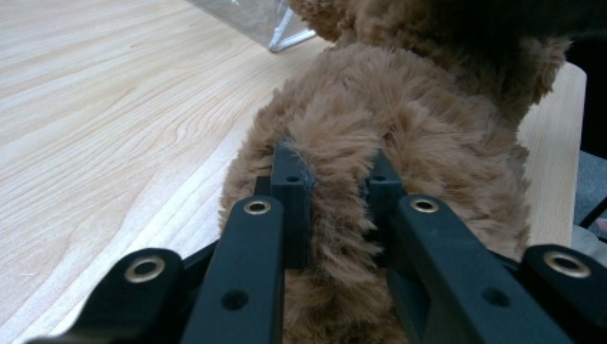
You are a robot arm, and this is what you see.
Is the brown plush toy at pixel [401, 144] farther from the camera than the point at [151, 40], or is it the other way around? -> point at [151, 40]
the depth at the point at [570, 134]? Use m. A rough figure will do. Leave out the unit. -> 0.31
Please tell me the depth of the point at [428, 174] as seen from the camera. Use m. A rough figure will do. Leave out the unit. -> 0.10
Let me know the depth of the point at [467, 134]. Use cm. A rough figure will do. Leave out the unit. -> 11
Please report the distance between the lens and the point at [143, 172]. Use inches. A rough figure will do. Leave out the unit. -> 8
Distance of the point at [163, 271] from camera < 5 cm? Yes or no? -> No
